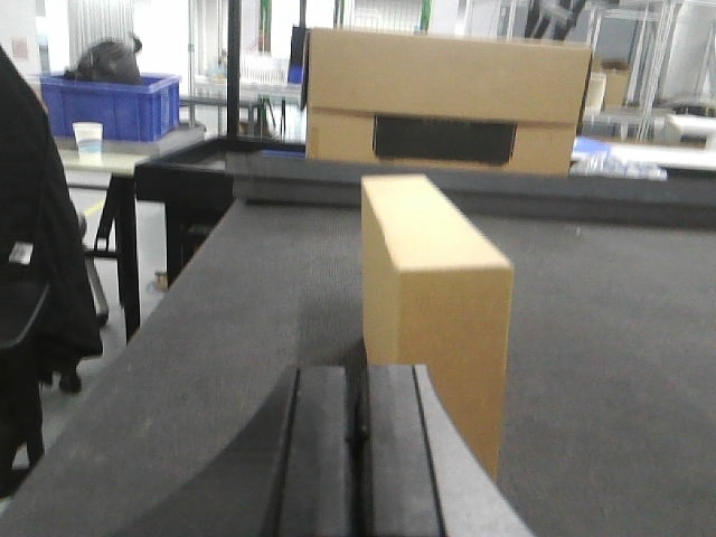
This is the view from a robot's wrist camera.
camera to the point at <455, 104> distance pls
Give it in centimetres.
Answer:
93.3 cm
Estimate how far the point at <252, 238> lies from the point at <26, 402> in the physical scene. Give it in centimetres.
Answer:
44.9 cm
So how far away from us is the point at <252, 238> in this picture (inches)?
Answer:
30.3 in
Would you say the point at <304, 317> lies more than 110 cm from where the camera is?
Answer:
No
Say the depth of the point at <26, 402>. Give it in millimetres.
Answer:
860 mm
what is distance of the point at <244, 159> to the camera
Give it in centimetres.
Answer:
92.2 cm
